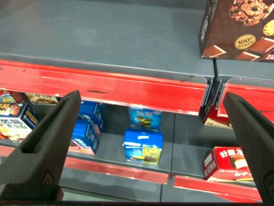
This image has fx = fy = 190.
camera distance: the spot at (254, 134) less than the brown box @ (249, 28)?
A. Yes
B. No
A
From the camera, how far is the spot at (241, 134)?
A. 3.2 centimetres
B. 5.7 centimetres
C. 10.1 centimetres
C
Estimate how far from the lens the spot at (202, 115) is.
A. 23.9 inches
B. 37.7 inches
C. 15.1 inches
A
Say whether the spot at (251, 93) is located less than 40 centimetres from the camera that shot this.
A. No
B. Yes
B
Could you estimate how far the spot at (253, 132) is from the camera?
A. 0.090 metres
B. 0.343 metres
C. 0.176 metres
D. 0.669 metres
A
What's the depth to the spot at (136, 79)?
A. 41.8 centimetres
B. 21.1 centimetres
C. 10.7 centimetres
B
